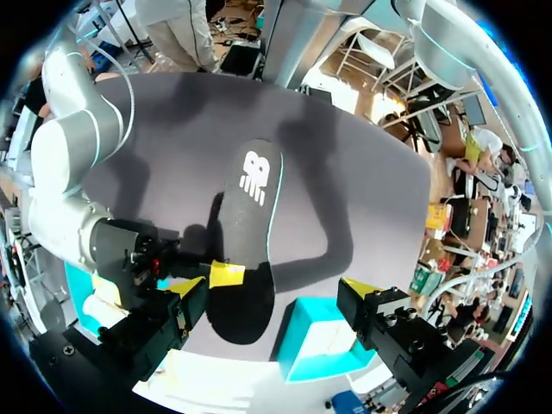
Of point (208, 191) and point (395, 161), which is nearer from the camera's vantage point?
point (208, 191)

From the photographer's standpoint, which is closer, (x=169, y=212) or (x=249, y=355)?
(x=169, y=212)

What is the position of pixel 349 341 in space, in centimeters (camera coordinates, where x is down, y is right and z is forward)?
(56.0, 32.5, 59.1)

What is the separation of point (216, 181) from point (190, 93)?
301 mm

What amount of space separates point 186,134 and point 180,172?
0.111 m

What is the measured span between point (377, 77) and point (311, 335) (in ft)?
7.600

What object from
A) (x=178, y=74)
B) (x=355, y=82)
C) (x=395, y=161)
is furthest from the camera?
(x=355, y=82)

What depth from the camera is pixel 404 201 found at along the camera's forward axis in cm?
60.1

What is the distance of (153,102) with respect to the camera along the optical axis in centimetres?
40.8

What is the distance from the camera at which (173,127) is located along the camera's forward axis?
1.419 ft

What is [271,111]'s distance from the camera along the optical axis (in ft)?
1.586

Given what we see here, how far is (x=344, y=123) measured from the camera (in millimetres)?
530

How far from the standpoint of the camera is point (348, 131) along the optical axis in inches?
21.01

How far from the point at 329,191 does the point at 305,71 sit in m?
0.677

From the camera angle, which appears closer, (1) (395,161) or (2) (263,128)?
(2) (263,128)

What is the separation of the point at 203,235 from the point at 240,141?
280 mm

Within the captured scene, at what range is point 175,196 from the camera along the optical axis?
450mm

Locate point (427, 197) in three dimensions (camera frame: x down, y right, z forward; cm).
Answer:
(-6.2, 72.1, 63.5)

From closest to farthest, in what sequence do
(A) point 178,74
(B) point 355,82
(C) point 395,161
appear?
(A) point 178,74, (C) point 395,161, (B) point 355,82

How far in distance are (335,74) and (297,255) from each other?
1.693 metres

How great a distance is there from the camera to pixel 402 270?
2.051 feet

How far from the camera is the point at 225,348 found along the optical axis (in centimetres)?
50.1

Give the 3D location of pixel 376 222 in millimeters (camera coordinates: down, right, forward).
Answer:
(39, 362, 575)
